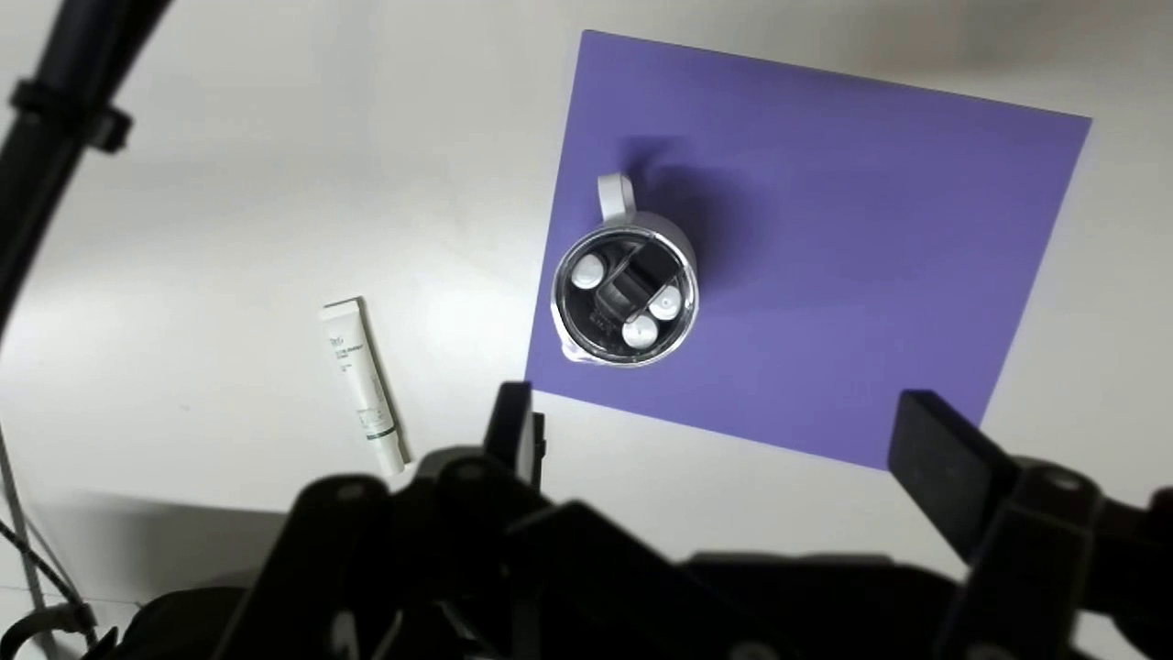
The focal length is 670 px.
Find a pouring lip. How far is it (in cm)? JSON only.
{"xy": [574, 350], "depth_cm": 40.7}
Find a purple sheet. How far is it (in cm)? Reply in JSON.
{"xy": [871, 247], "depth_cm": 45.9}
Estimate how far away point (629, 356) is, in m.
0.404
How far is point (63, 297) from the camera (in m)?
0.558
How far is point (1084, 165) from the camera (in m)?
0.427
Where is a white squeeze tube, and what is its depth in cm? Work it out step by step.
Location: (357, 375)
Opposite edges: (336, 303), (393, 474)
Apparent size = √((393 − 336)² + (474 − 303)²) = 180 px
Actual size ≈ 14.2 cm
Distance = focal length × actual size / apparent size = 670 × 14.2 / 180 = 52.9 cm
